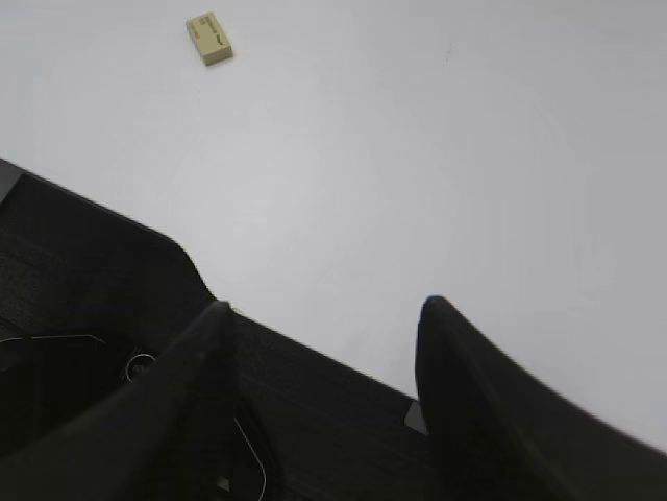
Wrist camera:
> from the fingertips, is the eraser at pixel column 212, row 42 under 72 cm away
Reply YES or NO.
YES
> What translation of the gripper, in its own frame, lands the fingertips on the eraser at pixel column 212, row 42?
7.6 cm left / 4.5 cm up / 27.7 cm forward
